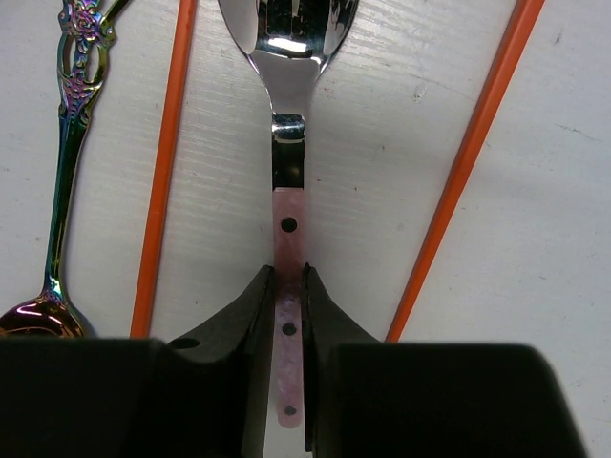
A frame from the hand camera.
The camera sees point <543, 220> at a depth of 14.6 cm.
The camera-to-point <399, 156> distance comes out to 13.5 cm.
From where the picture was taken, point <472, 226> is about 14.6 cm away.
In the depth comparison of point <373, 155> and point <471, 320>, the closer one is point <373, 155>.
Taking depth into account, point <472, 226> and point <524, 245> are 2.5 cm apart.
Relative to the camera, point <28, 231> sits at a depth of 14.1 cm.
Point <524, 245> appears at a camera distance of 15.0 cm.
